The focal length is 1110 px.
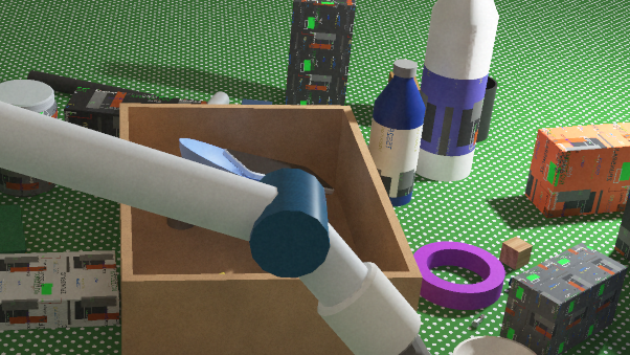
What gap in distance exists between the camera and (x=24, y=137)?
0.772 m

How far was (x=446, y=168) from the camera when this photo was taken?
1.543 meters

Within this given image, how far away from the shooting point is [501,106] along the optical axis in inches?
70.61

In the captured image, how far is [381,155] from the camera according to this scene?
4.744 ft

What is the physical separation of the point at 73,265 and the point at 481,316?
465mm

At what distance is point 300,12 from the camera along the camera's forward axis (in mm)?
1645

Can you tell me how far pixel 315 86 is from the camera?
170.3cm

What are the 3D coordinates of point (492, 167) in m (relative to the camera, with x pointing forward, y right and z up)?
(1.604, 0.255, 0.015)

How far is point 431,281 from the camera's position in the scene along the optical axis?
1.286 m

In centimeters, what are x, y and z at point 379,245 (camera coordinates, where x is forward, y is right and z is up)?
(125.3, 7.3, -7.7)

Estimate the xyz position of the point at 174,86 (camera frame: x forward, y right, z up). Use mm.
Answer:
(1752, -223, 144)

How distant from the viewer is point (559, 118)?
177.0 cm

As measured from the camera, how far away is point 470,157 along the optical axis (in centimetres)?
155.6
